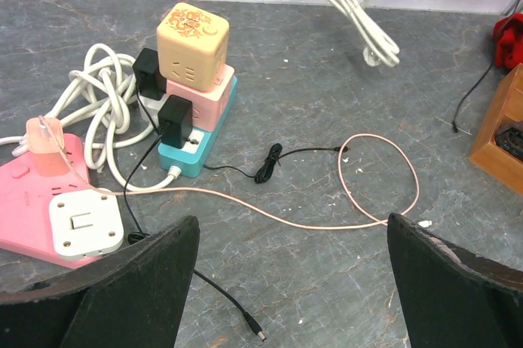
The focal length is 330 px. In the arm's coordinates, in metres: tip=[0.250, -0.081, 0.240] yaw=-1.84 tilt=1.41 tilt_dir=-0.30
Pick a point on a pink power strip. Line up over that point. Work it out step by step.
Pink power strip: pixel (14, 192)
Going straight down, the gripper lands at: (246, 307)
Gap right in the picture ≈ -0.230 m
Gap up in the picture ≈ 0.088 m
Picture right, in the arm's axes = (cos(yaw), sin(yaw)) = (cos(-1.84), sin(-1.84)) = (-0.266, -0.964)
Picture up, in the arm's axes = (-sin(yaw), cos(yaw)) = (0.964, -0.266)
Move = gap right * picture right + gap up * picture up = -0.230 * (-0.266, -0.964) + 0.088 * (0.964, -0.266) = (0.146, 0.198) m
Goal = tip + move = (0.250, -0.081) + (0.146, 0.198) = (0.396, 0.117) m
Distance to move = sqrt(0.146^2 + 0.198^2) = 0.246 m
Lined up to begin with (within 0.02 m)? 0.246 >= 0.02, so no
